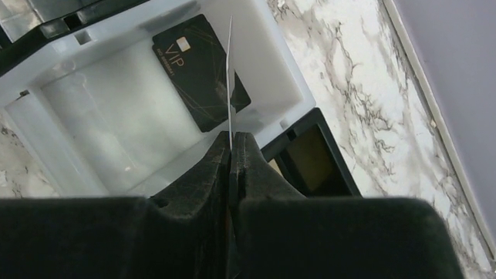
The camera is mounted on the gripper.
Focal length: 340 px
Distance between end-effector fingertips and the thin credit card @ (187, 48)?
16 centimeters.

